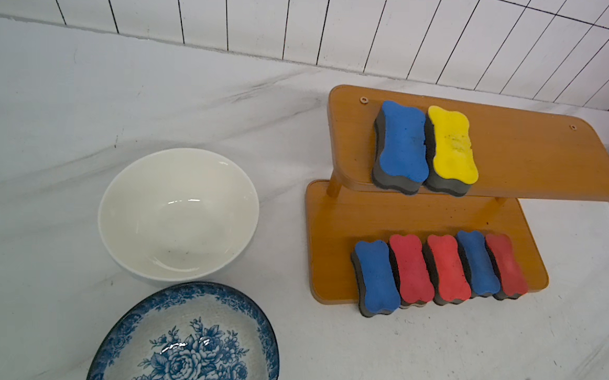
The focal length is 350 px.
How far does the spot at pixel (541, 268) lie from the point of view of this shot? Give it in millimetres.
Somewhere near 394 mm.
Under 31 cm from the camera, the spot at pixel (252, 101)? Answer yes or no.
no
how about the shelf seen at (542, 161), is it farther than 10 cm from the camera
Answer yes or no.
yes
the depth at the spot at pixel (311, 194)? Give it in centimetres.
Depth: 40 cm.
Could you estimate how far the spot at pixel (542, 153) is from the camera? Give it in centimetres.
Maybe 30 cm.
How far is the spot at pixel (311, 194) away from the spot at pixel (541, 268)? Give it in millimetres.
About 296 mm.
